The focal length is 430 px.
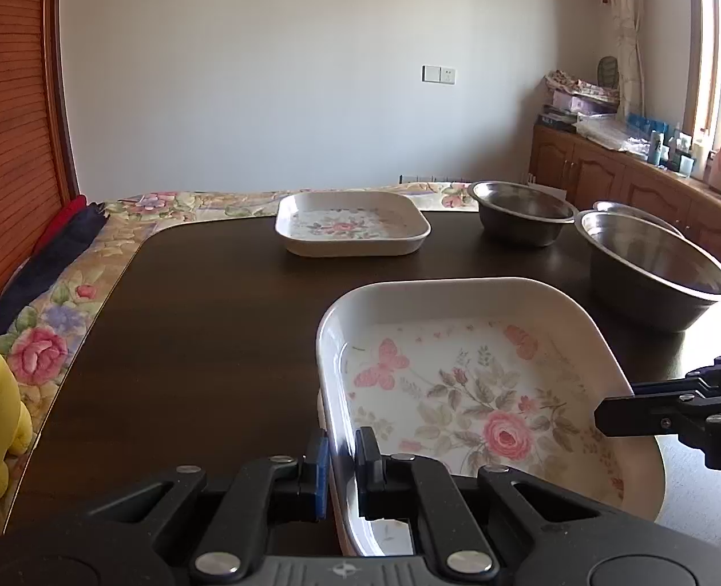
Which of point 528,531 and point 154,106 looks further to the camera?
point 154,106

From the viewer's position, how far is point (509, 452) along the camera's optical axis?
16.4cm

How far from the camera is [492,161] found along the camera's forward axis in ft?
7.106

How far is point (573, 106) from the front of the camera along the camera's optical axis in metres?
1.784

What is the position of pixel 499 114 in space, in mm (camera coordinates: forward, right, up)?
(2039, 727, 952)

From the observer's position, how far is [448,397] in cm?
18.0

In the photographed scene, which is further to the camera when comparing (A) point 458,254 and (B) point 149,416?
(A) point 458,254

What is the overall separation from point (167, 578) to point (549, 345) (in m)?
0.199

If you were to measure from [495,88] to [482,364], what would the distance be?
86.04 inches

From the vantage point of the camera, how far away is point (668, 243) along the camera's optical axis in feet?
1.184

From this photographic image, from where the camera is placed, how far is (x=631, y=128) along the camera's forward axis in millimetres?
1603

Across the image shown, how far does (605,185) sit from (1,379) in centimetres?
203.3

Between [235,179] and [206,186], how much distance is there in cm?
15.0

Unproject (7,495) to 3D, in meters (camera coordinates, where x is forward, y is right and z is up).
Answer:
(0.365, -0.460, -0.245)

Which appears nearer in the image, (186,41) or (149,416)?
(149,416)

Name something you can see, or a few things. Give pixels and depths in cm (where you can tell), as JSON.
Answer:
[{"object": "large bowl", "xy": [656, 269]}, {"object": "dark table", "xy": [205, 343], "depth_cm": 27.4}, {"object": "medium bowl", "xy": [523, 211]}, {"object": "floral bedcover", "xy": [55, 315], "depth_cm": 62.0}]

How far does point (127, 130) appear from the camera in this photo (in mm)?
1757

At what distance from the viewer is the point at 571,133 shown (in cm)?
183.3
